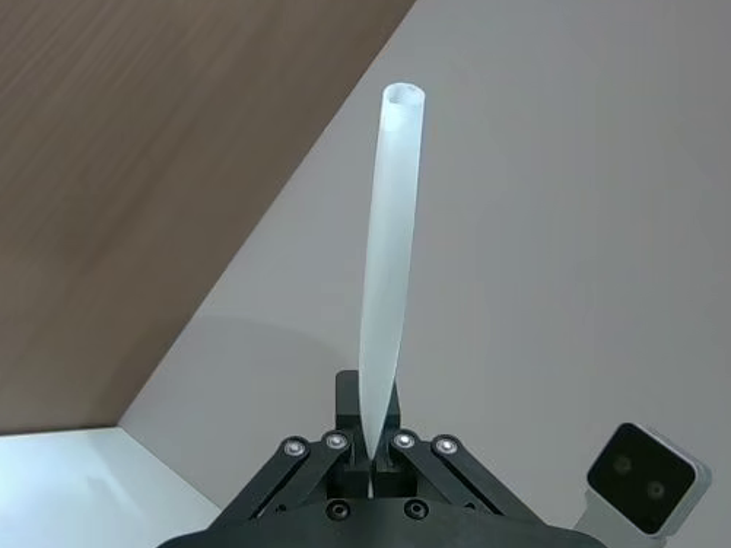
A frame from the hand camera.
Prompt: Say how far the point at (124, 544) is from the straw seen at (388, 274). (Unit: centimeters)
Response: About 53.1 centimeters, straight-line.

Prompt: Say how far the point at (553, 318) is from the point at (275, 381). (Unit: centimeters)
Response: About 37.2 centimeters, straight-line.

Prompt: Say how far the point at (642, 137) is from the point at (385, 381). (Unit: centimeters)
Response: About 65.5 centimeters, straight-line.

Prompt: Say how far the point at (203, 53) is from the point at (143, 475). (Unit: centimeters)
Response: About 52.7 centimeters, straight-line.

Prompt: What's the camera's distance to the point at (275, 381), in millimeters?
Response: Depth: 786 millimeters.

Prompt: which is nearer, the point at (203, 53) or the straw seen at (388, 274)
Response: That would be the straw seen at (388, 274).

